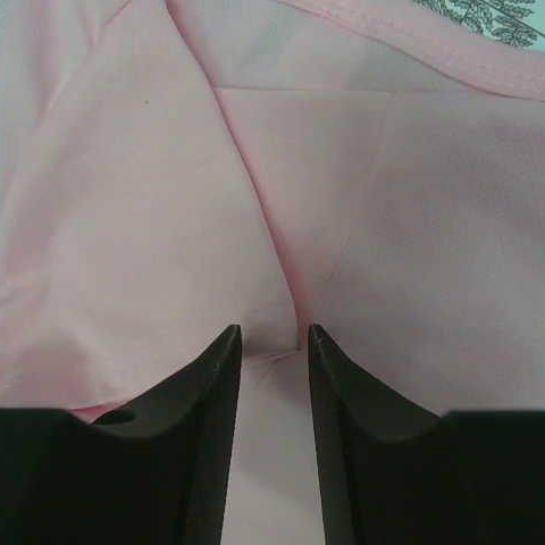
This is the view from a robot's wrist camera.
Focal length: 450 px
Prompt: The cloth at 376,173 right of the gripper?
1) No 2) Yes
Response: 2) Yes

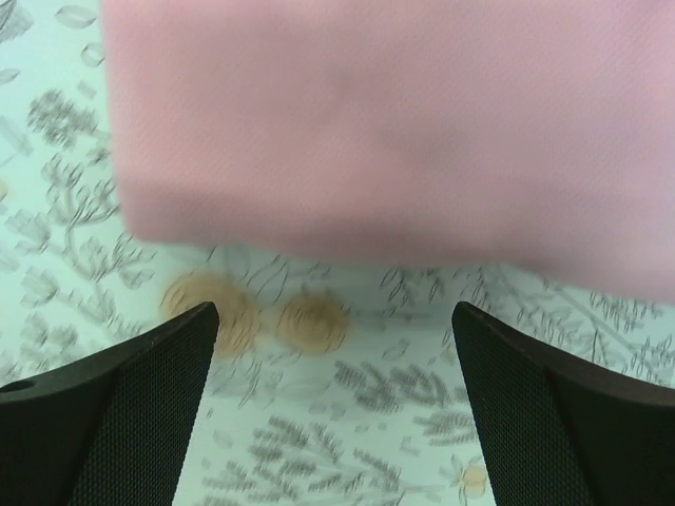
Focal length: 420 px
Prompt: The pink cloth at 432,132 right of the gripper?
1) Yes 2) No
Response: 1) Yes

